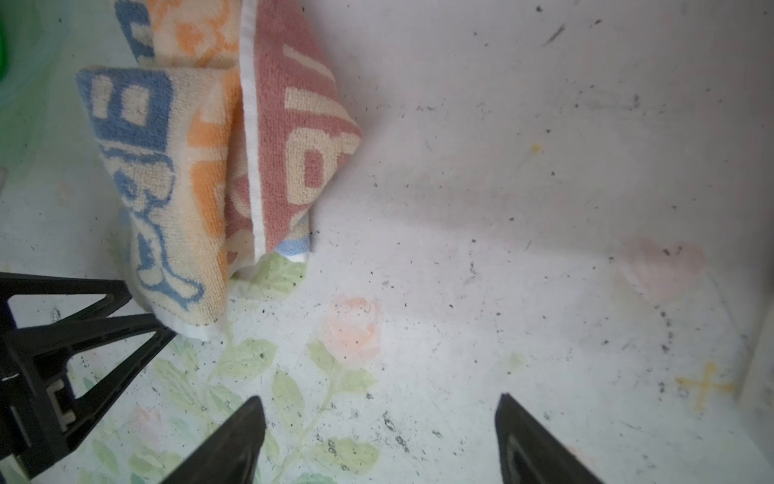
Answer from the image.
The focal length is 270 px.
What's the straight-line gap from fingertip to the towel at (224,147)?
=> 11.9 cm
